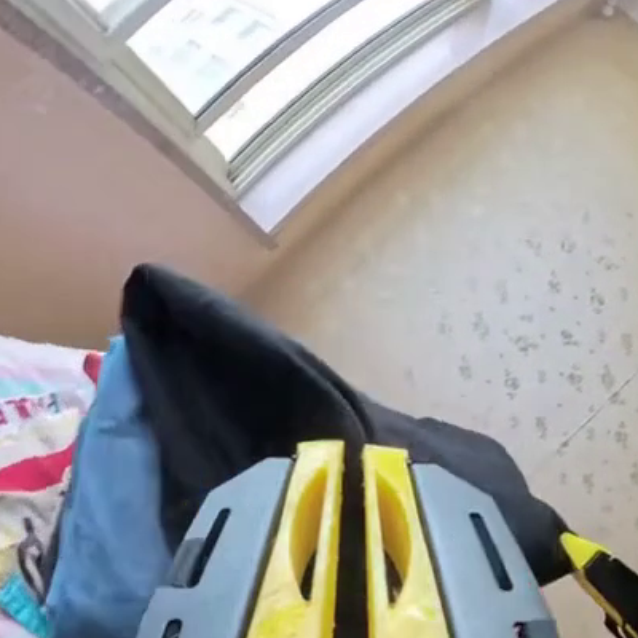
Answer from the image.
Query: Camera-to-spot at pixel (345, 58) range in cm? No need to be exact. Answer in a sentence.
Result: The spot at pixel (345, 58) has a depth from the camera of 159 cm.
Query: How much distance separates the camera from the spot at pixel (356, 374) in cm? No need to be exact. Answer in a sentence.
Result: From where the picture was taken, the spot at pixel (356, 374) is about 180 cm away.
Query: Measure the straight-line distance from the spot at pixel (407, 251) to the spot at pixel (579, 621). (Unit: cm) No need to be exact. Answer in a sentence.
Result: Measured in 3D, the distance from the spot at pixel (407, 251) to the spot at pixel (579, 621) is 176 cm.
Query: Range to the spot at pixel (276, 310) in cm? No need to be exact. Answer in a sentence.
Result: The camera depth at the spot at pixel (276, 310) is 188 cm.
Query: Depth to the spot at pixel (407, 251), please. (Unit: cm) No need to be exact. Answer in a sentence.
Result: From the viewpoint of this photo, the spot at pixel (407, 251) is 181 cm away.
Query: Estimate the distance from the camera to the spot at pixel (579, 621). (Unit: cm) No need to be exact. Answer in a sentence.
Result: Relative to the camera, the spot at pixel (579, 621) sits at a depth of 145 cm.
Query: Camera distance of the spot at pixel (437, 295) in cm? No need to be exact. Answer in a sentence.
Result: From where the picture was taken, the spot at pixel (437, 295) is about 177 cm away.
